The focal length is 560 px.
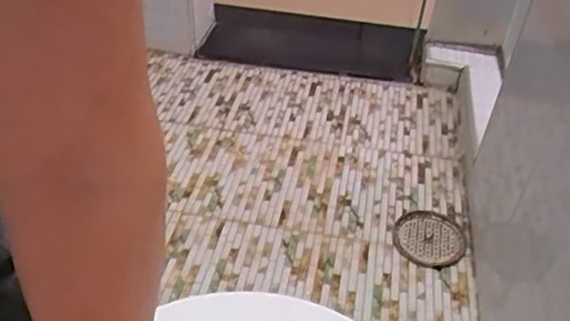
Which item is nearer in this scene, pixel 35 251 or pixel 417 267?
pixel 35 251

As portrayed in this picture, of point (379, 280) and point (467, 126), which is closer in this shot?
point (379, 280)

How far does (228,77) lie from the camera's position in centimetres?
160.9

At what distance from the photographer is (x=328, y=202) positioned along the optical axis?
3.949 feet

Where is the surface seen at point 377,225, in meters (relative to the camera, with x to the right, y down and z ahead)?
(0.191, 0.134, 1.157)

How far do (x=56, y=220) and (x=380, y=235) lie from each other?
0.934 metres

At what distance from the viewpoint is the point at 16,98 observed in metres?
0.217

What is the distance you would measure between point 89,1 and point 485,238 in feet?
3.696

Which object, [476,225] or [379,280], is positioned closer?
[379,280]

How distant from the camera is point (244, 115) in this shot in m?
1.446

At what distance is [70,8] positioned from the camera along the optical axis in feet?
0.685

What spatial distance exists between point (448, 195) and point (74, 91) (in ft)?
3.674

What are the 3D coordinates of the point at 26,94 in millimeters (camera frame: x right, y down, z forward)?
(-100, -26, 216)

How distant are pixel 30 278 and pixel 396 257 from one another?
2.944 ft

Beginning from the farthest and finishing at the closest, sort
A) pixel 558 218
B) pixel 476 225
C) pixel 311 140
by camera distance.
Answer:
pixel 311 140 → pixel 476 225 → pixel 558 218

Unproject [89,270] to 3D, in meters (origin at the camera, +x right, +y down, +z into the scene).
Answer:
(-0.095, 0.053, 0.270)

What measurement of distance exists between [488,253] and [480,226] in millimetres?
82

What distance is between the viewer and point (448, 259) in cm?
109.9

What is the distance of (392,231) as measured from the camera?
1.141 m

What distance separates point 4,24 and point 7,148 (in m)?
0.056

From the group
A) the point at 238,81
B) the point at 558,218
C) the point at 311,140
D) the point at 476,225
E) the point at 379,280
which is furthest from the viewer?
the point at 238,81

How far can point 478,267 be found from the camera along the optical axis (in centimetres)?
111.5

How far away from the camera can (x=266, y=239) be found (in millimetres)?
1118
